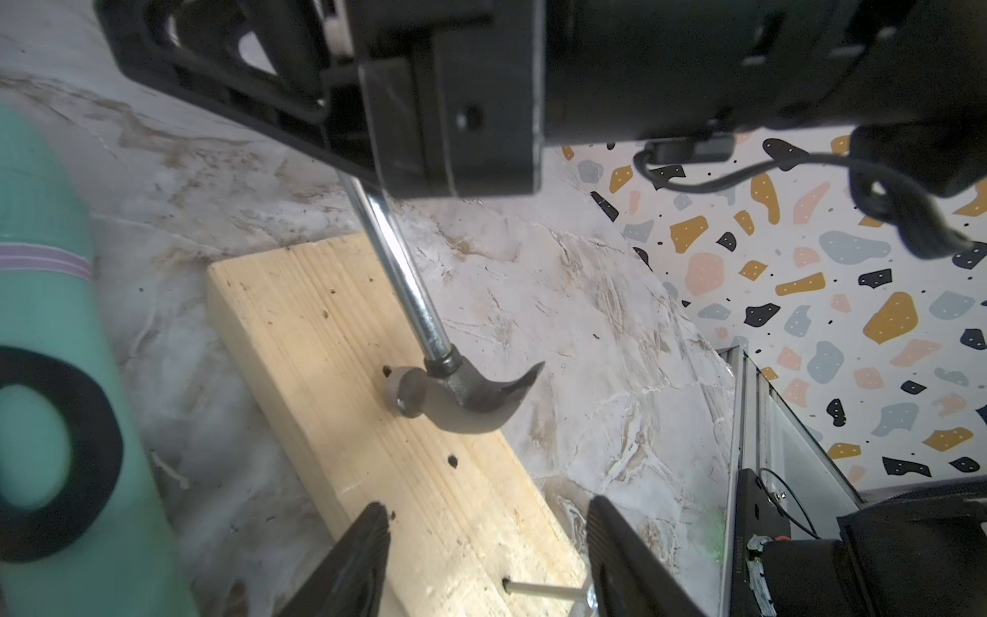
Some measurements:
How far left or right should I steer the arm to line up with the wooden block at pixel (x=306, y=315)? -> left 0.077 meters
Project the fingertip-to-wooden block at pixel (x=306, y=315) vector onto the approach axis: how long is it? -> 0.071 meters
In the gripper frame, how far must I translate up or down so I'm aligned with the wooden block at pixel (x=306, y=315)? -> up 0.023 meters
